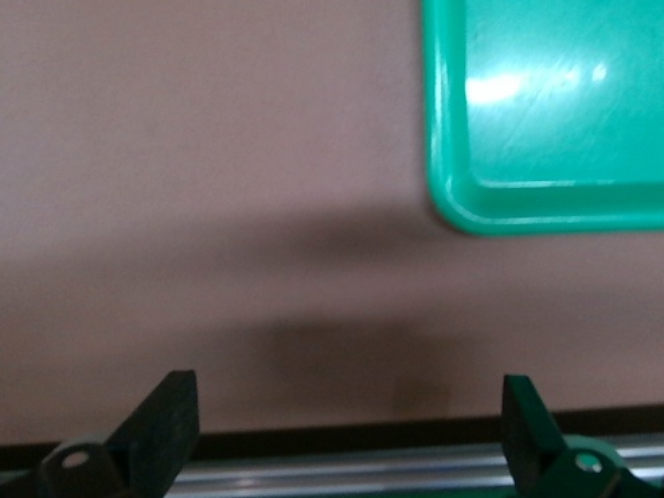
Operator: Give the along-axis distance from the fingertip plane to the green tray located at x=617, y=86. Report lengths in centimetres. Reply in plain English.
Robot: Depth-wise, along the approach, the green tray located at x=617, y=86 lies in front of the fingers by 9.9 centimeters.
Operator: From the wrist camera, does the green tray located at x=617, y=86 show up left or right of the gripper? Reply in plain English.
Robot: The green tray located at x=617, y=86 lies to the gripper's right.
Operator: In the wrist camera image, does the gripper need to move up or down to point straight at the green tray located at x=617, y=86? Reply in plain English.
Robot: In the wrist camera image, pointing straight at the green tray located at x=617, y=86 requires the gripper to move up.
